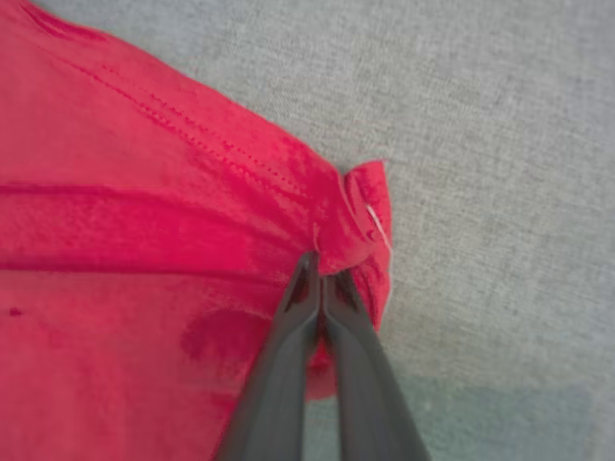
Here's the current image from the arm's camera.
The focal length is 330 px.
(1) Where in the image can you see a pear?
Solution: not in the image
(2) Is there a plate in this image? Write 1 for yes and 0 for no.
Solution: 0
(3) How far does the garment at (x=81, y=226) lie from the point of view of this shot, in m?
Solution: 0.103
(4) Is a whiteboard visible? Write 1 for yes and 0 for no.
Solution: 0
(5) Give me the range from the camera to the spot at (x=562, y=93). I need it in m.
Solution: 0.101
